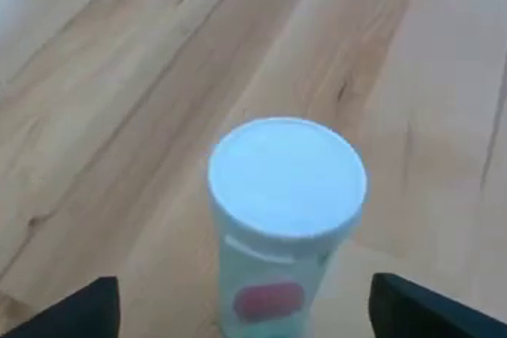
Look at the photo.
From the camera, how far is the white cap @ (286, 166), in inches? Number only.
3.3
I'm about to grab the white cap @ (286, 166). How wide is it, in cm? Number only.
2.6
